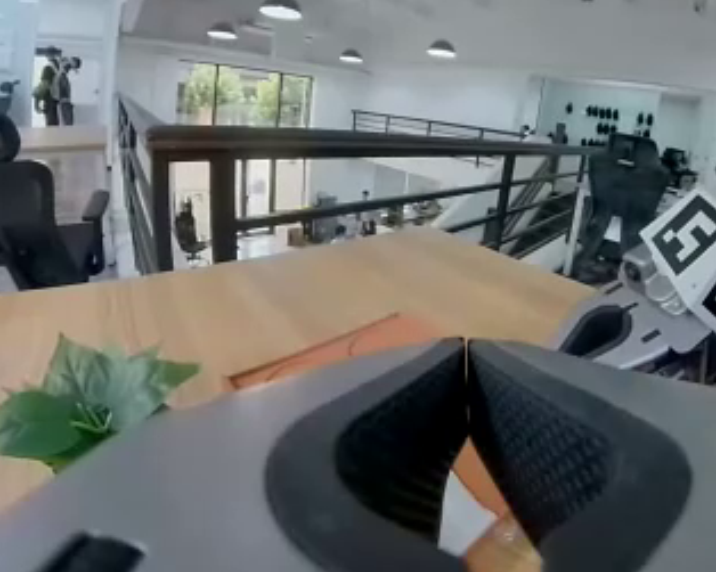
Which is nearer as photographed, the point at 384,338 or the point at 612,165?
the point at 384,338

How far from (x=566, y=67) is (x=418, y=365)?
5988 mm

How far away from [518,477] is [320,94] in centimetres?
720.2

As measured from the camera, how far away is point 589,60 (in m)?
3.644

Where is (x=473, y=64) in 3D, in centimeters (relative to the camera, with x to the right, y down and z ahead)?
(186.0, -381.4, 491.1)

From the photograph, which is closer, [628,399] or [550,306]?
[628,399]

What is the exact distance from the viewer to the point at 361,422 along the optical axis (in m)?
0.078

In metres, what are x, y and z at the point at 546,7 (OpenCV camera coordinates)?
(2.827, -4.386, 3.705)

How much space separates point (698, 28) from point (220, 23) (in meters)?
8.098

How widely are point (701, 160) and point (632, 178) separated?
3.724 meters

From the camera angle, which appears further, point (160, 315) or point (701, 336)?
point (160, 315)

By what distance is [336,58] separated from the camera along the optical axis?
19.446ft

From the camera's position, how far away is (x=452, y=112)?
5.459 meters

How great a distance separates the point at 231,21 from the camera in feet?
17.301

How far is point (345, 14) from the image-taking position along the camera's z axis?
18.036 feet

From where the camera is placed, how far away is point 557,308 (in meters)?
0.641

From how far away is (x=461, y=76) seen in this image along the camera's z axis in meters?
5.111
